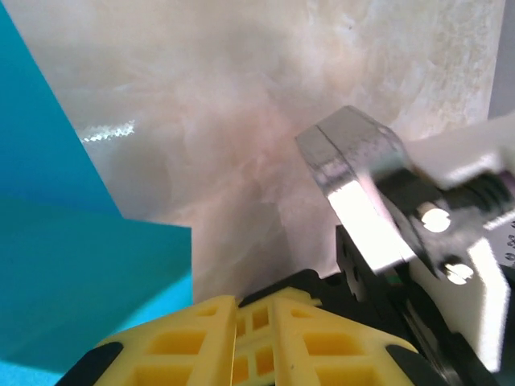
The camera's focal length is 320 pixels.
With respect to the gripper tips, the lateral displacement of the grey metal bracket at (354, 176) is 23mm to the right.
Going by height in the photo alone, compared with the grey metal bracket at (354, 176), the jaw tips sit lower.
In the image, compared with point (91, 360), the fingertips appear higher.
